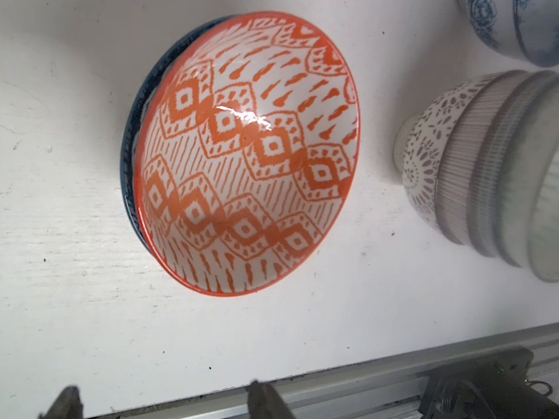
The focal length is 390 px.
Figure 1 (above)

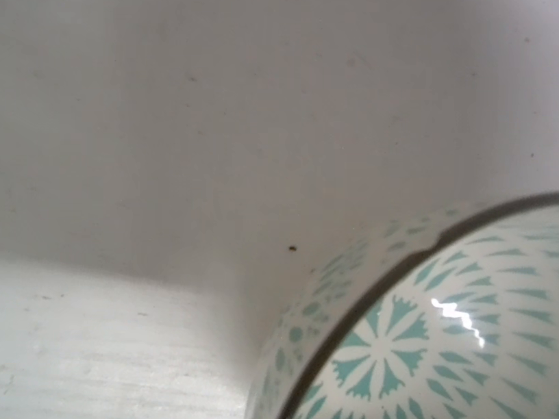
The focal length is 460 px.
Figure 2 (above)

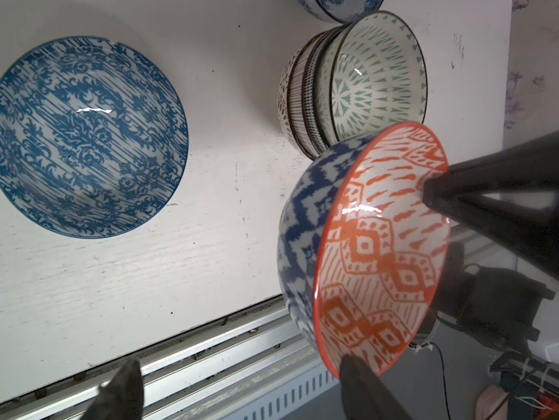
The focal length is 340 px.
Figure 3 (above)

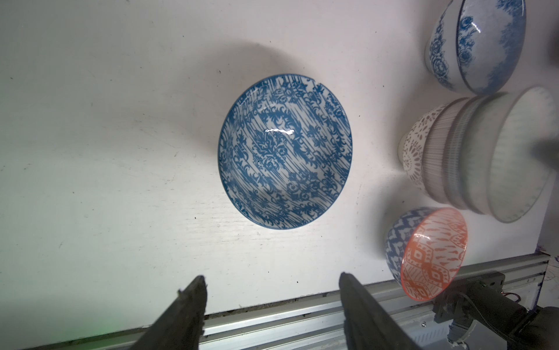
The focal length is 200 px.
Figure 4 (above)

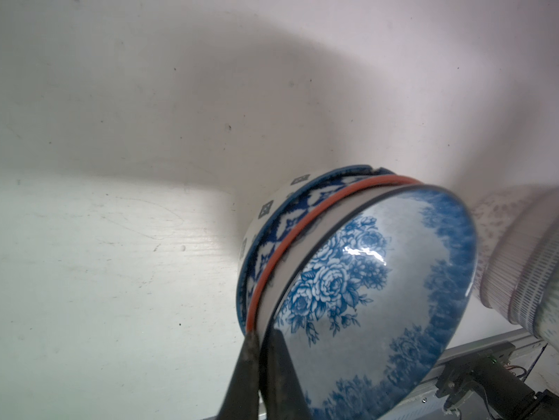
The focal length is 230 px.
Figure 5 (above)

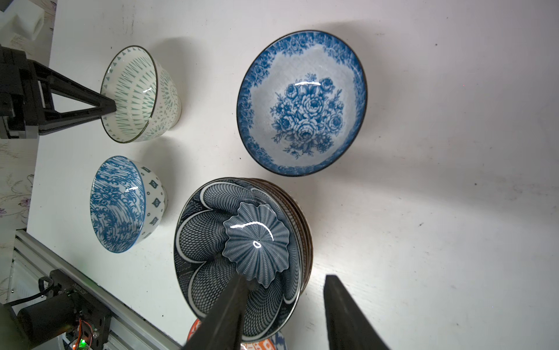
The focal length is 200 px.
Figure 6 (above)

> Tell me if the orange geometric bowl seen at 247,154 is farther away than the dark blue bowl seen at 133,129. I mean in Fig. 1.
Yep.
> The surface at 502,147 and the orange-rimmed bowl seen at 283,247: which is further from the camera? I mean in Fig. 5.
The surface at 502,147.
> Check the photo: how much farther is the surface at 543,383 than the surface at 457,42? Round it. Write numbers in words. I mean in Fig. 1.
Thirty-five centimetres.
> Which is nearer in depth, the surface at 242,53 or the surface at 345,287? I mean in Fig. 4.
The surface at 345,287.
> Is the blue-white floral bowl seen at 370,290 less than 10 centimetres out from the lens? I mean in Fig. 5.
Nope.
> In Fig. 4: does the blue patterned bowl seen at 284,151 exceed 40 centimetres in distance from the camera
Nope.
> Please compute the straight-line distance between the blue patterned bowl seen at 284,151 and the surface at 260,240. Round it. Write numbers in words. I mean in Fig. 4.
Ten centimetres.
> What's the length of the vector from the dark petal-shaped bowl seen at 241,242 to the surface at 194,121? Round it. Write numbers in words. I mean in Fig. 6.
Eighteen centimetres.
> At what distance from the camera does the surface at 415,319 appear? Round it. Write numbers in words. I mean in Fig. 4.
Thirty-five centimetres.
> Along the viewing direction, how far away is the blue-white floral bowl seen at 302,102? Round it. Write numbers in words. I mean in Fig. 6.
Twenty-one centimetres.
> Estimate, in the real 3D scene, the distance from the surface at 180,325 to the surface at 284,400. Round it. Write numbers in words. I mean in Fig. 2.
Six centimetres.
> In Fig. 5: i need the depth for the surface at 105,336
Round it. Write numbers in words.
Fifteen centimetres.
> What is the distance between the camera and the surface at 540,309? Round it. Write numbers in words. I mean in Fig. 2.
Thirteen centimetres.
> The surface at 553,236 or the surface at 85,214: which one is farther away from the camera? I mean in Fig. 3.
The surface at 85,214.
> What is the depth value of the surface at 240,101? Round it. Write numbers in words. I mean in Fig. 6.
Nineteen centimetres.
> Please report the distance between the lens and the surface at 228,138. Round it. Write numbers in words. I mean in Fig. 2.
Twelve centimetres.
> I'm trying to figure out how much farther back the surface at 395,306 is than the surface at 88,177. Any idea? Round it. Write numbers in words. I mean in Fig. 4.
Sixteen centimetres.
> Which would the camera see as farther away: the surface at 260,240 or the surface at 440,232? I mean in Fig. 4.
The surface at 440,232.
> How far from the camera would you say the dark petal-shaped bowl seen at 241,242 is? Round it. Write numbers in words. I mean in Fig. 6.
Nineteen centimetres.
